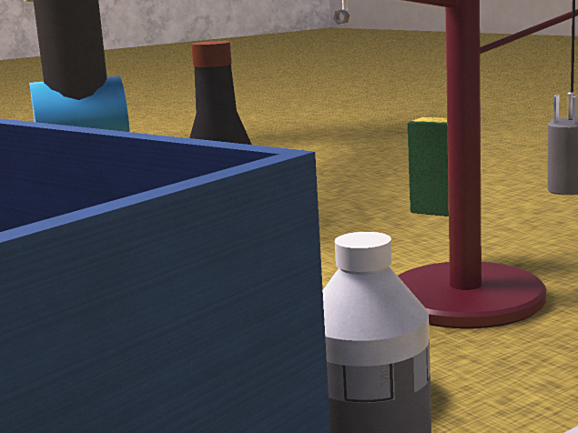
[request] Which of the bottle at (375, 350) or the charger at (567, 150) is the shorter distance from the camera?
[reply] The bottle
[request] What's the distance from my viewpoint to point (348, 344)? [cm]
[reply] Approx. 47.0 cm
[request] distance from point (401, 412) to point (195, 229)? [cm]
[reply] Approx. 23.4 cm
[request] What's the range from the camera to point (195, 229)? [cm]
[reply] Approx. 28.9 cm
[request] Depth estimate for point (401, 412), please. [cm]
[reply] Approx. 48.1 cm
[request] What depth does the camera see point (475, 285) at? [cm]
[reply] Approx. 77.4 cm
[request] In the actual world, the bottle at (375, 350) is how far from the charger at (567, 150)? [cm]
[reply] Approx. 22.2 cm
